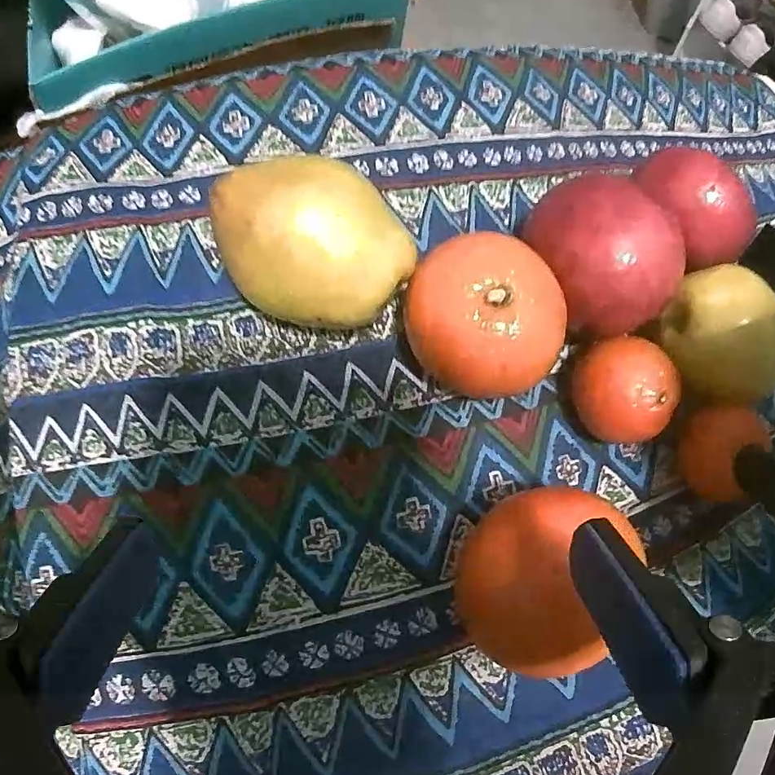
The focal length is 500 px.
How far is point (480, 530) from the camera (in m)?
0.155
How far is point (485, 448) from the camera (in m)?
0.199
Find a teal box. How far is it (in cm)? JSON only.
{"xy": [372, 1], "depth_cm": 35.6}
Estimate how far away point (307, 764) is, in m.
0.139
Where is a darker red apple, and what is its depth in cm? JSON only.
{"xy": [611, 247], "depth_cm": 16.4}
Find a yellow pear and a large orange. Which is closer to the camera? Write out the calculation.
Yellow pear: at (313, 244), depth: about 16.4 cm
Large orange: at (521, 611), depth: about 13.2 cm
Compare the depths: 13.2 < 16.4
Closer: large orange
